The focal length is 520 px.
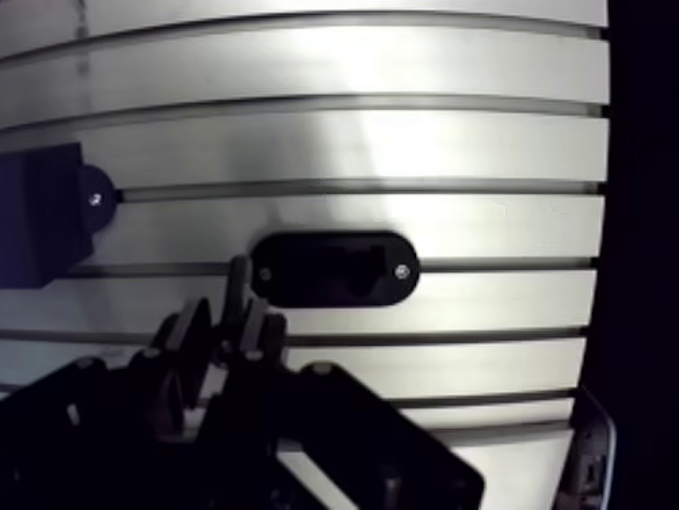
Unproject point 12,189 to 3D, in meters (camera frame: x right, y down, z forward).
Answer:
(-0.173, -0.036, 0.235)

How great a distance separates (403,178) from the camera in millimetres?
309

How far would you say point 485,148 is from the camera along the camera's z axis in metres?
0.297

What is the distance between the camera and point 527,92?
0.286m

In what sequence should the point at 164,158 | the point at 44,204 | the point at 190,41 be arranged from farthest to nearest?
the point at 164,158 → the point at 190,41 → the point at 44,204

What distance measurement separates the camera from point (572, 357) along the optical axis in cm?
33.6

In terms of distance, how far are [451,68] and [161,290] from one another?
0.228m

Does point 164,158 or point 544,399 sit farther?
point 544,399

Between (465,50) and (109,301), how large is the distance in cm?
27.9

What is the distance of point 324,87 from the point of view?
0.287 meters

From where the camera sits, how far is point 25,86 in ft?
0.935

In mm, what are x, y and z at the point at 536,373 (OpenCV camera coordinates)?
(139, 82, 340)

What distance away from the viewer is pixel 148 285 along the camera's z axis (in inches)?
12.78

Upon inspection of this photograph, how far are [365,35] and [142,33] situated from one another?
0.448 ft

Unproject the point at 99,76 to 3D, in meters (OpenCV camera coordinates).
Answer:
(-0.148, -0.112, 0.284)

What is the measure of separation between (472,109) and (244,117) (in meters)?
0.134

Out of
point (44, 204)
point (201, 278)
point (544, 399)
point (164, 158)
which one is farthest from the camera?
point (544, 399)

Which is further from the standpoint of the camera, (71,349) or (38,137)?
(71,349)

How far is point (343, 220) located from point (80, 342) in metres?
0.208

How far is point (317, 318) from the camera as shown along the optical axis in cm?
33.0

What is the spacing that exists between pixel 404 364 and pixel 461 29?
0.215 meters

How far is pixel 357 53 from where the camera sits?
0.282 metres
